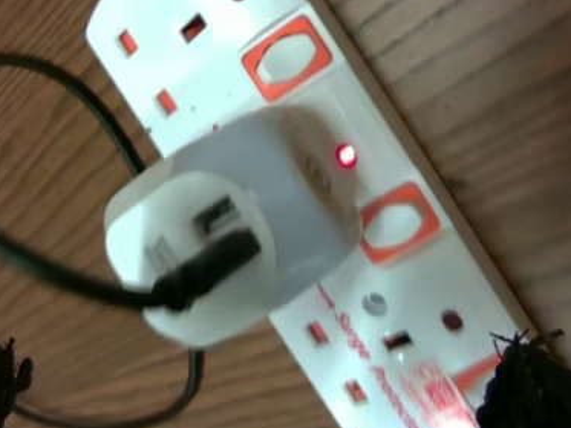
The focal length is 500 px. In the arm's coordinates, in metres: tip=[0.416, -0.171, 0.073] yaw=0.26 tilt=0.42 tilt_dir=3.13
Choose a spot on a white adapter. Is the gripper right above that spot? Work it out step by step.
White adapter: at (247, 226)
Spot straight below the gripper: (303, 298)
Error right in the picture ≈ -0.013 m
Error up in the picture ≈ 0.019 m
Picture right, in the arm's axes = (cos(yaw), sin(yaw)) = (cos(0.26), sin(0.26)) = (0.966, 0.257)
Picture up, in the arm's axes = (-sin(yaw), cos(yaw)) = (-0.257, 0.966)
Move = error right × picture right + error up × picture up = -0.013 × (0.966, 0.257) + 0.019 × (-0.257, 0.966) = (-0.017, 0.015) m
Target = tip + move = (0.416, -0.171) + (-0.017, 0.015) = (0.399, -0.156) m
Distance to move = √((-0.017)² + 0.015²) = 0.023 m
Lined up (within 0.02 m)? 0.023 ≥ 0.02, so no
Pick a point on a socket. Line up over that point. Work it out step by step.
Socket: at (383, 265)
Spot straight below the gripper: (303, 298)
Error right in the picture ≈ 0.013 m
Error up in the picture ≈ -0.001 m
Picture right, in the arm's axes = (cos(yaw), sin(yaw)) = (cos(0.26), sin(0.26)) = (0.966, 0.257)
Picture up, in the arm's axes = (-sin(yaw), cos(yaw)) = (-0.257, 0.966)
Move = error right × picture right + error up × picture up = 0.013 × (0.966, 0.257) + (-0.001) × (-0.257, 0.966) = (0.013, 0.002) m
Target = tip + move = (0.416, -0.171) + (0.013, 0.002) = (0.429, -0.169) m
Distance to move = √(0.013² + 0.002²) = 0.013 m
Lined up before moving (within 0.02 m)? 0.013 < 0.02, so yes
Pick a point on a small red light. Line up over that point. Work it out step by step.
Small red light: at (348, 155)
Spot straight below the gripper: (303, 298)
Error right in the picture ≈ 0.001 m
Error up in the picture ≈ 0.029 m
Picture right, in the arm's axes = (cos(yaw), sin(yaw)) = (cos(0.26), sin(0.26)) = (0.966, 0.257)
Picture up, in the arm's axes = (-sin(yaw), cos(yaw)) = (-0.257, 0.966)
Move = error right × picture right + error up × picture up = 0.001 × (0.966, 0.257) + 0.029 × (-0.257, 0.966) = (-0.006, 0.028) m
Target = tip + move = (0.416, -0.171) + (-0.006, 0.028) = (0.410, -0.143) m
Distance to move = √((-0.006)² + 0.028²) = 0.029 m
Lined up before moving (within 0.02 m)? 0.029 ≥ 0.02, so no
